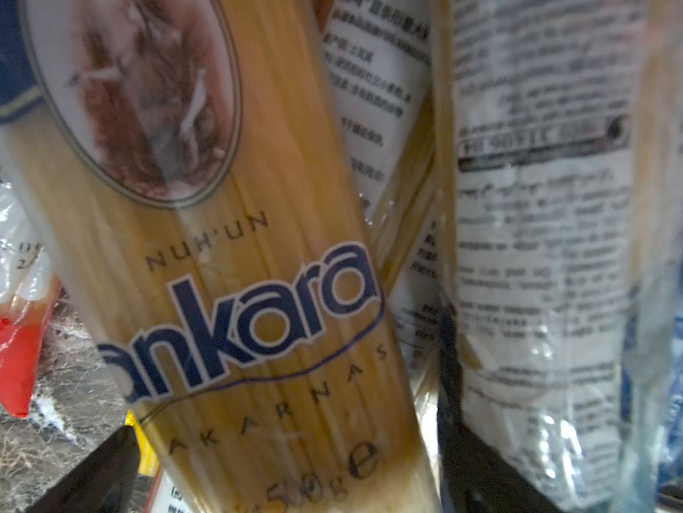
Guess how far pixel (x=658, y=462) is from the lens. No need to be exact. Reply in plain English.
Pixel (x=658, y=462) sits about 10 cm away.
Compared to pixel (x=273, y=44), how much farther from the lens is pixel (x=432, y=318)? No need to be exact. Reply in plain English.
Something like 5 cm.
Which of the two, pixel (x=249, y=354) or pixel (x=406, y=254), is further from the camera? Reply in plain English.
Pixel (x=406, y=254), I'd say.
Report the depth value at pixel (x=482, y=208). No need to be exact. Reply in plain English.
Somewhere near 8 cm.
